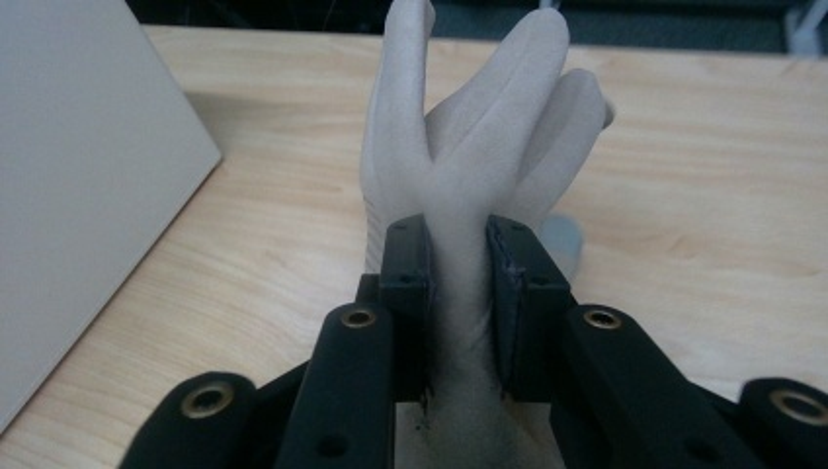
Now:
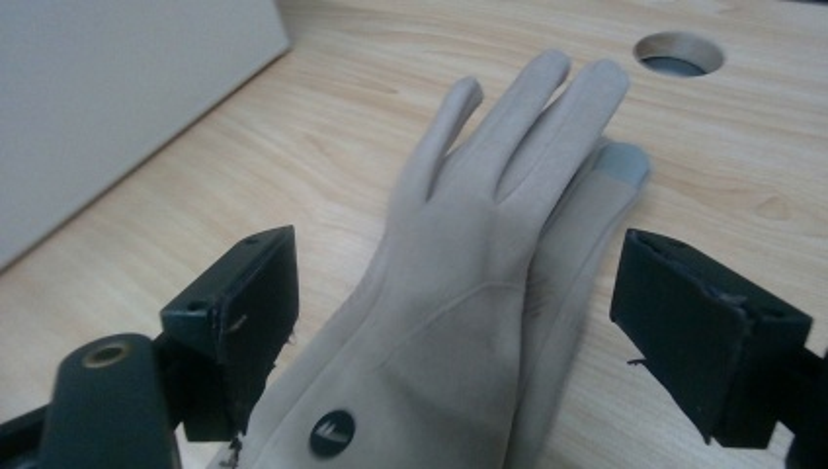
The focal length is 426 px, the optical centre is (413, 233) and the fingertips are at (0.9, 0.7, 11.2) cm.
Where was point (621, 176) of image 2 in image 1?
[562, 249]
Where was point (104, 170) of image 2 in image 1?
[62, 336]
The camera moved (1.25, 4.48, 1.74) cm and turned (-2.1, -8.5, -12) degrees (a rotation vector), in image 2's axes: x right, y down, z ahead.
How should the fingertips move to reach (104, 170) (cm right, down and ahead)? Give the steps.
Same point in image 1: (62, 336)
Lens distortion: small
Without the rotation = (62, 336) rotated by (2.1, 8.5, 12) degrees = (148, 249)
Shift in y = 249 - 170 = 79 px
Pixels from centre = 249 - 233 = 16 px
Depth = (focal length * move down - pixels from centre * move ahead) / shift = (426 * 4.48 - 16 * 1.74) / 79 = (1908.48 - 27.84) / 79 = 1880.64 / 79 = 23.8 cm
Right of the camera ≈ -17.5 cm
Down from the camera ≈ -3.6 cm
Offset = (right, down, depth) - fingertips = (-17.5, -3.6, 23.8) - (0.9, 0.7, 11.2) = (-18.4, -4.3, 12.6) cm
Between the fingers? no
